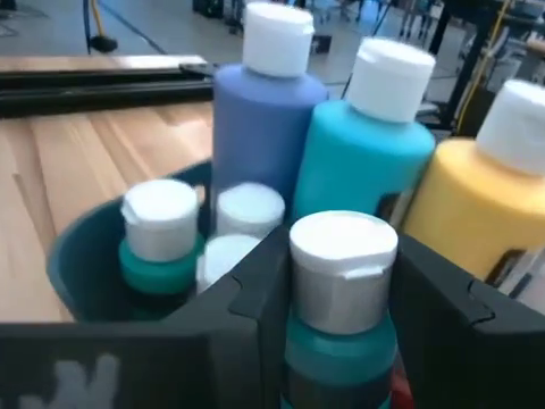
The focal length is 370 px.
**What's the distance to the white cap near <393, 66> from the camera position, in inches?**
Approx. 4.9 in.

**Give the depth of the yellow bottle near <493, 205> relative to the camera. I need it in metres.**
Approx. 0.116 m.

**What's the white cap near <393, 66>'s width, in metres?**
Approx. 0.027 m.

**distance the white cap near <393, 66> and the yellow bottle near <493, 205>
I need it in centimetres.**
Approx. 5.6 cm.

